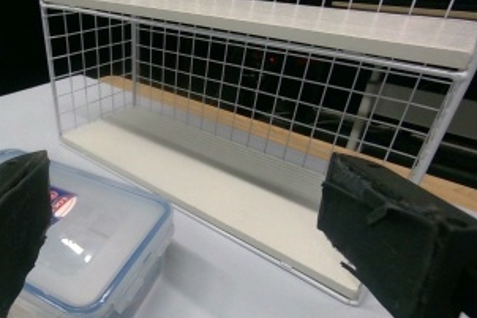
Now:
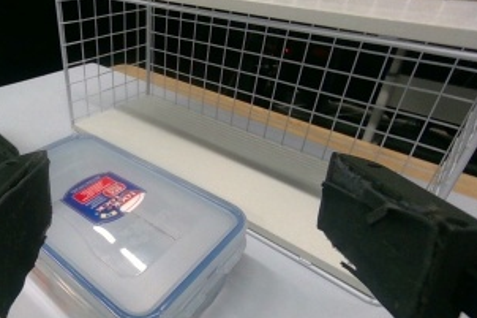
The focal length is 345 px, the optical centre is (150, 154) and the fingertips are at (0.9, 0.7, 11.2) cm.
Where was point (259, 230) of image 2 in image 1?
[240, 235]
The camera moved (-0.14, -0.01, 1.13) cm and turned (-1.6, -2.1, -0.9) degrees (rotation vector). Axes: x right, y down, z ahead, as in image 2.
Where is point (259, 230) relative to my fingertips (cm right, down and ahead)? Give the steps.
Match in image 1: (240, 235)
Lens distortion: small
With the camera's turn undone = (240, 235) rotated by (1.6, 2.1, 0.9) degrees = (252, 227)
Shift in x = 252 − 259 = -7 px, too small to triangulate
Depth ≈ 31.4 cm
Right of the camera = (x − centre x) × depth ÷ focal length = (259 − 150) × 31.4 ÷ 345 = 9.9 cm
Down from the camera = (y − centre y) × depth ÷ focal length = (230 − 154) × 31.4 ÷ 345 = 6.9 cm
Offset = (right, down, depth) − fingertips = (9.9, 6.9, 31.4) − (0.9, 0.7, 11.2) = (9.0, 6.2, 20.2) cm
Between the fingers? no
